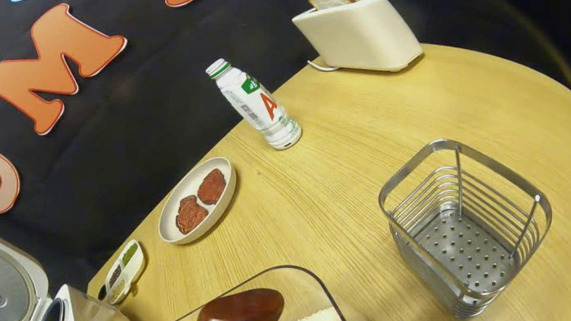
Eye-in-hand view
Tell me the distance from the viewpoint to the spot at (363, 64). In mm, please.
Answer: Somewhere near 459mm.
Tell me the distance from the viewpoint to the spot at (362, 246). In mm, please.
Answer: Approximately 235mm.
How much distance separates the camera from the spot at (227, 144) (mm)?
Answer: I'd estimate 646mm.
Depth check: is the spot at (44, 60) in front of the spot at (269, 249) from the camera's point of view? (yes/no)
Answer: No
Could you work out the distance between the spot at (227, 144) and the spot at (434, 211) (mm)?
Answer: Estimated: 531mm.
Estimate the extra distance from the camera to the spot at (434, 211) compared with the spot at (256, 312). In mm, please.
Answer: Around 125mm, I think.
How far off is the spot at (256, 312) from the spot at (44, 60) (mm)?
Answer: Roughly 797mm.
